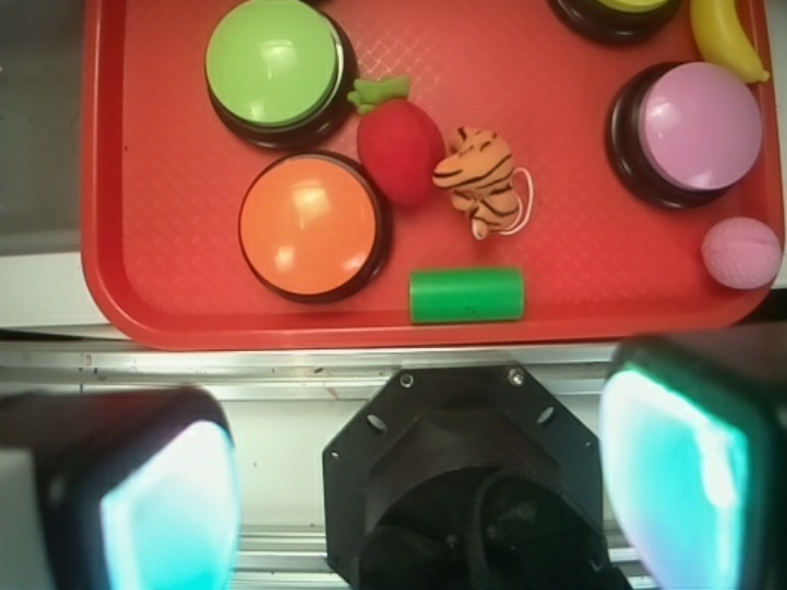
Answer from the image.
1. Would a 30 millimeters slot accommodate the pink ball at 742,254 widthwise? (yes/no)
no
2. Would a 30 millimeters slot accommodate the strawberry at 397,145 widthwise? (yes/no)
no
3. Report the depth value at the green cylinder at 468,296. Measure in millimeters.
roughly 278 millimeters
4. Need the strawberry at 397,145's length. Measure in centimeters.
roughly 7 centimeters
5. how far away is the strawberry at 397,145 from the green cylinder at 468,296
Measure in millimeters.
roughly 92 millimeters
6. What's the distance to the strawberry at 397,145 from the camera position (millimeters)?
roughly 264 millimeters
